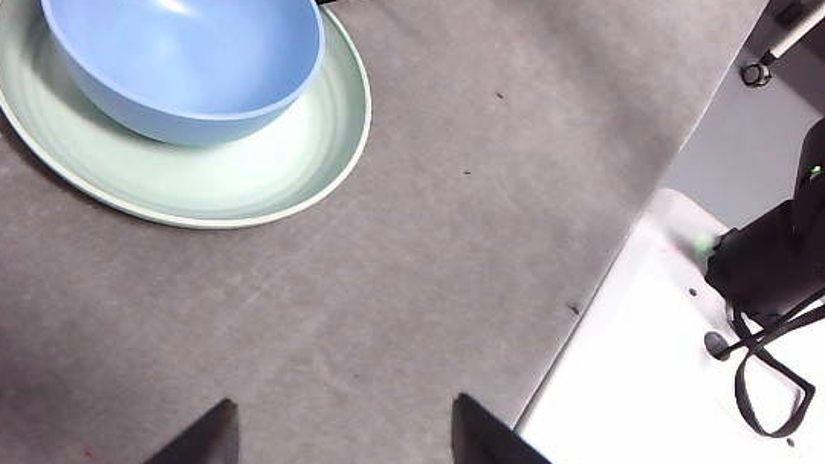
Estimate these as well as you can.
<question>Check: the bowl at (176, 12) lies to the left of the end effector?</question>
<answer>yes</answer>
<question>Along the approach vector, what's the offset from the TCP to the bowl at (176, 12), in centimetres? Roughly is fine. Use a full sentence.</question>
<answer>The axial distance from the jaws to the bowl at (176, 12) is 32 centimetres.</answer>
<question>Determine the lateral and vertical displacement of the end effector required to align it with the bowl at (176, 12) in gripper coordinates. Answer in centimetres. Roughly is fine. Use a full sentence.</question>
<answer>The sideways and vertical offset from the gripper's axis to the bowl at (176, 12) is 10 centimetres left and 6 centimetres up.</answer>
